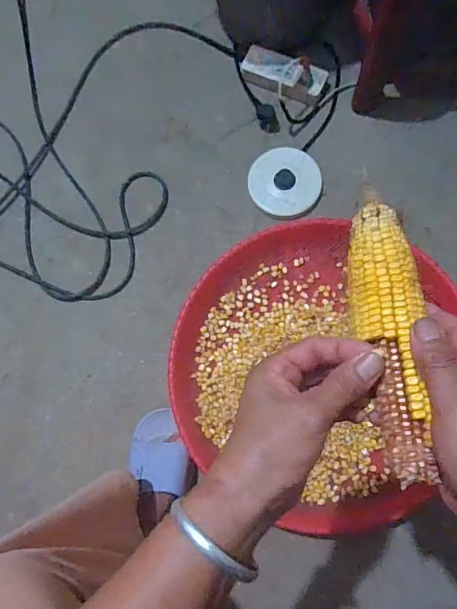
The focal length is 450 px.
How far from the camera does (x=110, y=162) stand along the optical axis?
0.840m

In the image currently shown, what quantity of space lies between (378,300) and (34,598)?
11.06 inches

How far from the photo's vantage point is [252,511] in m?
0.241

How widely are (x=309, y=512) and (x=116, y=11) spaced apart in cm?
95.7

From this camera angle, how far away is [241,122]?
0.825 meters

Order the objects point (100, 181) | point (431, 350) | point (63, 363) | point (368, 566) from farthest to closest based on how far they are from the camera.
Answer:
point (100, 181) → point (63, 363) → point (368, 566) → point (431, 350)

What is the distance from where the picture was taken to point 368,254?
30.3cm

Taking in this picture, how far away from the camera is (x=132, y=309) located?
773 mm

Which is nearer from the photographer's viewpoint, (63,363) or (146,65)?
(63,363)

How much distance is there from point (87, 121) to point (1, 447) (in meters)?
0.585

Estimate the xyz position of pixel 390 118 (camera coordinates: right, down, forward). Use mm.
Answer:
(288, -327, 819)

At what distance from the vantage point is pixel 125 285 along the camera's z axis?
0.783 meters

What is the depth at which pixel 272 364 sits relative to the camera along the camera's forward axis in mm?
292

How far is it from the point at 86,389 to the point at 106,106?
509 millimetres

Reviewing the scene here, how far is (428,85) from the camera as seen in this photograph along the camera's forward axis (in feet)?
2.596

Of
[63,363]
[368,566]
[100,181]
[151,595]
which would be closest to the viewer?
[151,595]

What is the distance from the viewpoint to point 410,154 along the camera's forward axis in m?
0.819

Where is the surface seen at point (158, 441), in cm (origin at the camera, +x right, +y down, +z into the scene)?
(-10.6, 20.8, 67.7)

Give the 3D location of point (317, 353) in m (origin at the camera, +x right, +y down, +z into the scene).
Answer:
(0.060, 0.034, 0.300)

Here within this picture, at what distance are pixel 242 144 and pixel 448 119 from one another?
0.362 meters

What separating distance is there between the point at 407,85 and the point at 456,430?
73.6cm

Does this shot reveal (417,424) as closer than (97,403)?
Yes
